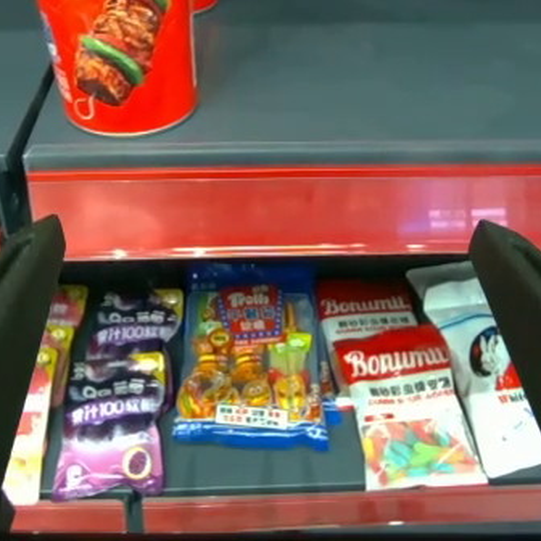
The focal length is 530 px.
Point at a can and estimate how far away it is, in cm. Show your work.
Location: (115, 8)
Edges: (50, 50), (192, 44)
Size in the image = √((192 - 50)² + (50 - 44)²) = 142 px
Real size ≈ 6.0 cm
Depth = focal length · real size / size in the image = 530 · 6.0 / 142 = 22.4 cm
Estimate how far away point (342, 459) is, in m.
0.549
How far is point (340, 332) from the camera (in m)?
0.631
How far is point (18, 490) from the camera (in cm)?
52.6
